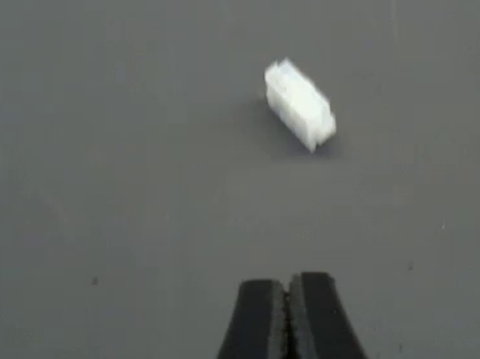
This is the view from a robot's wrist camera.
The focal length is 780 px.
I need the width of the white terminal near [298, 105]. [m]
About 0.017 meters
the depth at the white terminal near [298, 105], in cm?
About 26.1 centimeters
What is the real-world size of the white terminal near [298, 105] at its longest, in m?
About 0.034 meters
